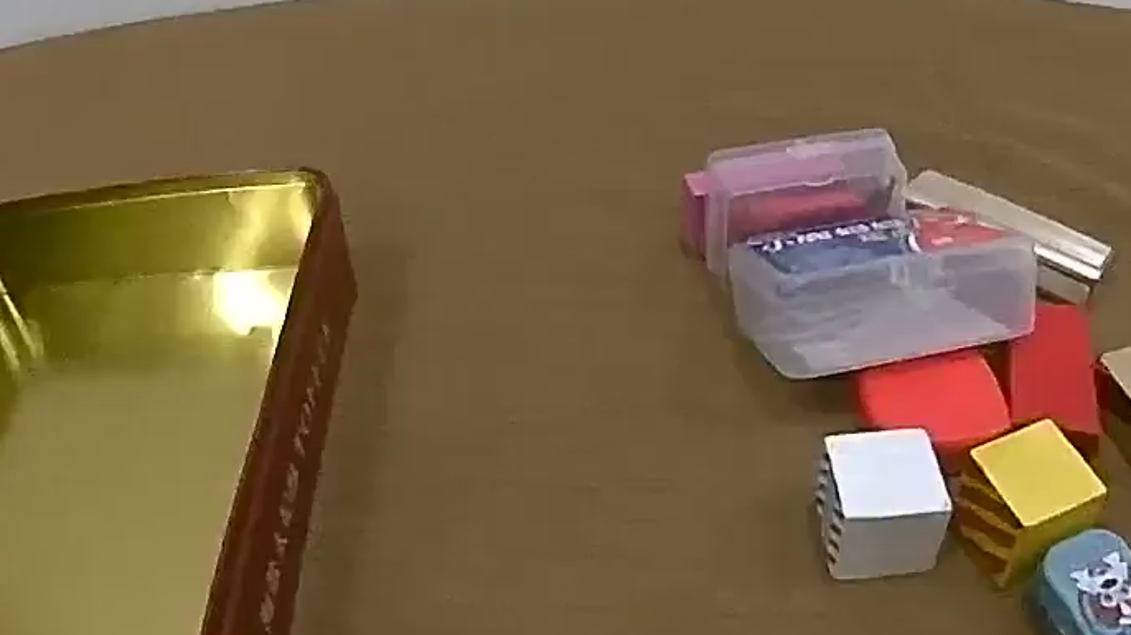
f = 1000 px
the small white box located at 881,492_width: 0.036 metres
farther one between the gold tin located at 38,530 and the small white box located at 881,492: the gold tin
